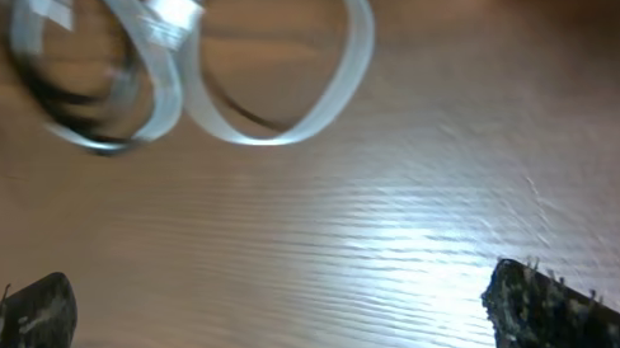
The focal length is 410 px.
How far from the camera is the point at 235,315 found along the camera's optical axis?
0.239 meters

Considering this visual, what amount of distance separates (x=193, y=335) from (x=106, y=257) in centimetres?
8.1

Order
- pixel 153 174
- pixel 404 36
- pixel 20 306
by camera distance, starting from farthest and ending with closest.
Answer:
pixel 153 174, pixel 404 36, pixel 20 306

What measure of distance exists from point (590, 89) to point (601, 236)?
0.172ft

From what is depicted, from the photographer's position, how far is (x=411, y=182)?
6.91 inches

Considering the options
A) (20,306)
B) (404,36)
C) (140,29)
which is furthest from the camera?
(140,29)

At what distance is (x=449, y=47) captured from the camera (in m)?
0.155

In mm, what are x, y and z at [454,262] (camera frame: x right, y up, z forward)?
(59, -37, 179)

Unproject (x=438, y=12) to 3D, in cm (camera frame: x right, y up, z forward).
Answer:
(4.7, 5.9, 15.3)

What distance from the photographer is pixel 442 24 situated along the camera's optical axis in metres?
0.153

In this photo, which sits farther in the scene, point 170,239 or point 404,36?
point 170,239

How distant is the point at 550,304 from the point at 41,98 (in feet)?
0.946

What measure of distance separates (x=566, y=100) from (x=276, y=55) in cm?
11.1

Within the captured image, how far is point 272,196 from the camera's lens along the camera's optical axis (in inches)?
8.05

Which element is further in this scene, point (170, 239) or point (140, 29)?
point (170, 239)

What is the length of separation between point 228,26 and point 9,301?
148 mm

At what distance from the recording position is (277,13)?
0.175 meters

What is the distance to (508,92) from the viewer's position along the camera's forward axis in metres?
0.152

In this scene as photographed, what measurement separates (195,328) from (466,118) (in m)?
0.201

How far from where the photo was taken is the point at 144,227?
249 millimetres

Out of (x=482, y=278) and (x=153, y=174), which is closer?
(x=482, y=278)

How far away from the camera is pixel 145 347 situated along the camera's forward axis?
0.284 metres

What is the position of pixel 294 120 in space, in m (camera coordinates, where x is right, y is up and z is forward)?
(-0.008, 0.025, 0.188)
